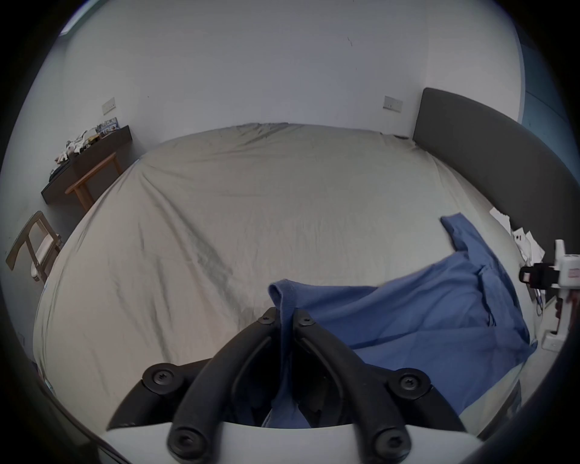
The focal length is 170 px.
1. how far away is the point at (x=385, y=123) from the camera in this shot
about 100.3 centimetres
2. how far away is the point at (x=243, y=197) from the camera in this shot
about 38.9 centimetres
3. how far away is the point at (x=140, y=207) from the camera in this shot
about 36.8 centimetres
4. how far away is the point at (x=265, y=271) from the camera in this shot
about 25.6 centimetres
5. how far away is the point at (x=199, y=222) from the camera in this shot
about 32.8 centimetres
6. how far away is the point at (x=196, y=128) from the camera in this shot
about 92.7 centimetres
